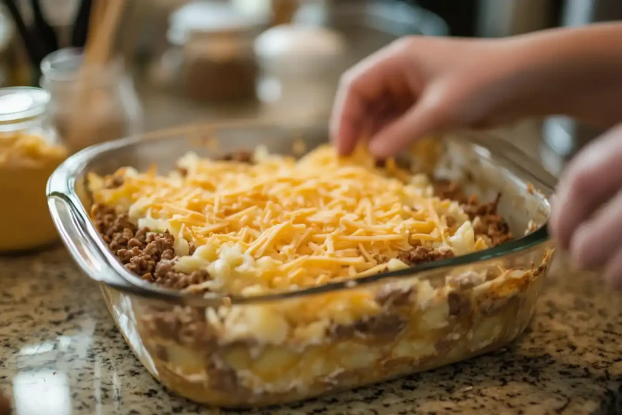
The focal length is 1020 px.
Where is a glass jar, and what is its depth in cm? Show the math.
Pixel: (89, 100)
Edge pixels: (44, 60), (134, 133)
Apparent span = sqrt((134 - 44)^2 + (133 - 60)^2) = 116 px
Actual span: about 8.5 cm
Distance = focal length * actual span / apparent span = 1020 * 8.5 / 116 = 74.7 cm
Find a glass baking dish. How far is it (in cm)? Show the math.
Pixel: (327, 332)
Edge pixels: (88, 276), (543, 276)
Apparent span = 543 - 88 = 455 px
Actual span: about 22.3 cm
Distance = focal length * actual span / apparent span = 1020 * 22.3 / 455 = 50.0 cm
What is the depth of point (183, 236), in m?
0.54
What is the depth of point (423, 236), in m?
0.55
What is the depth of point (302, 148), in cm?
72.6
